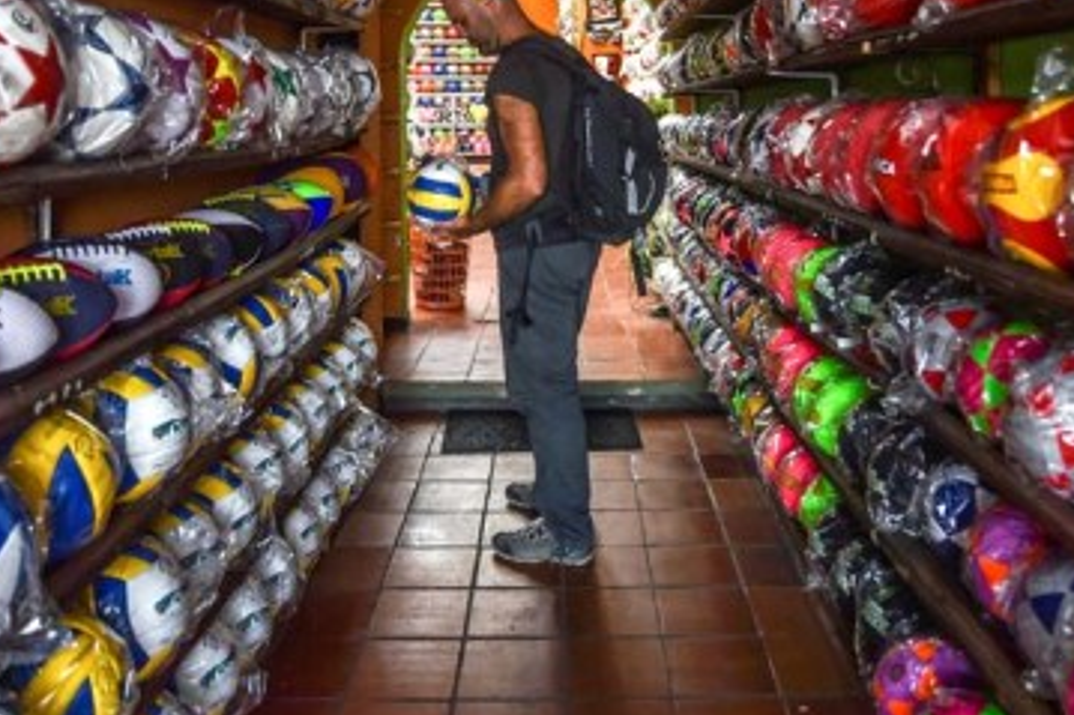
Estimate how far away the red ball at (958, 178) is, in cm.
216.2
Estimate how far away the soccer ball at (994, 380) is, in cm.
214.8
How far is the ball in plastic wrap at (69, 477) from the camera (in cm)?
194.0
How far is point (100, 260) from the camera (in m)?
2.23
